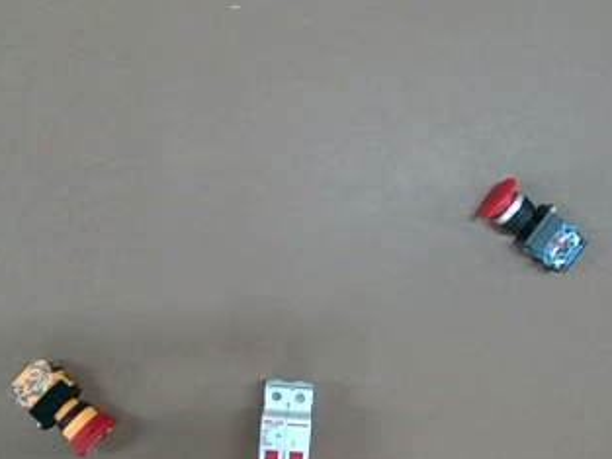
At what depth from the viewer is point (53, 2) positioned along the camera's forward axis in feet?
1.959

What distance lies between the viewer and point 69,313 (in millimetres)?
595

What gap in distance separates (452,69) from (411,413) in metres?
0.272

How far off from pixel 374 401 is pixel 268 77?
267 millimetres

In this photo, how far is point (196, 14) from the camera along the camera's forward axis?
596 mm

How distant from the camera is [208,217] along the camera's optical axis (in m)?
0.595

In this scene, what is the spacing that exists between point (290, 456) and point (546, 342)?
224mm

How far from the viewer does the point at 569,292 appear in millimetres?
591

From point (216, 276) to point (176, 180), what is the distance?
0.262ft

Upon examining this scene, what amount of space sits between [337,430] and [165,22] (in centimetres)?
34.5

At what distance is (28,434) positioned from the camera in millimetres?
595

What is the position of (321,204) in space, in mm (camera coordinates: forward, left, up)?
(594, -13, 19)

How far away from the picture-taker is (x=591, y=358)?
590mm

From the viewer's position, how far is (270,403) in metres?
0.550

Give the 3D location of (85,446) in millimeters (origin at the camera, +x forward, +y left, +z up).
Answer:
(562, 165, -163)

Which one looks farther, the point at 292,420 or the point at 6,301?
the point at 6,301

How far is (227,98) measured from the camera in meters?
0.595

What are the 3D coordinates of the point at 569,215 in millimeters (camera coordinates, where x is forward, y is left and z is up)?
(591, -209, 11)

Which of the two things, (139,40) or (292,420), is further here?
(139,40)

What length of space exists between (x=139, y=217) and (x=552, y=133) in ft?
1.078

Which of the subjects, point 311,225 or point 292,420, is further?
point 311,225
